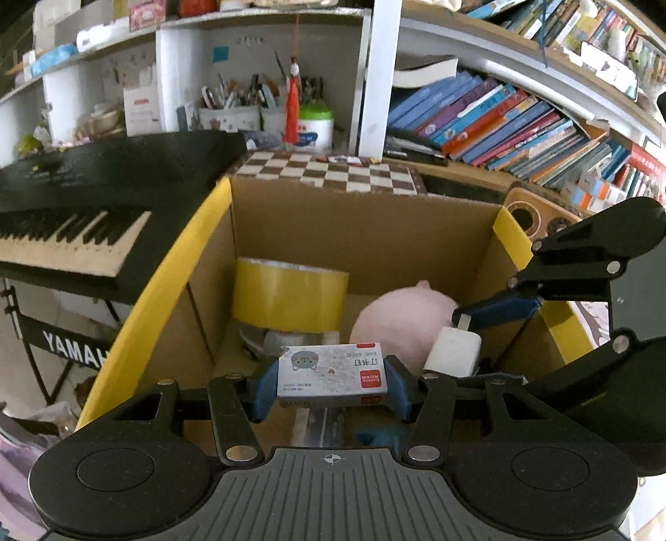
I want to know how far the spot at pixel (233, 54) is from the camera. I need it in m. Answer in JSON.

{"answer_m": 0.569}

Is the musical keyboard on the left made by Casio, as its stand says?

No, the lettering on the stand says Yamaha.

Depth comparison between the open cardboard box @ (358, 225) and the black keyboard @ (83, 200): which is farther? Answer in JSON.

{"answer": "black keyboard"}

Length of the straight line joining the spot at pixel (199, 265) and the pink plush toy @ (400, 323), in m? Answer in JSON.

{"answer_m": 0.129}

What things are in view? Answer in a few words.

Gripper, cardboard box, small carton, tape roll, pink round object, keyboard, books, checkered board, pens

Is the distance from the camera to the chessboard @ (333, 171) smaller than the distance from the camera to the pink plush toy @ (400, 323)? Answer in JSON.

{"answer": false}

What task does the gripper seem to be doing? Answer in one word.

Packing

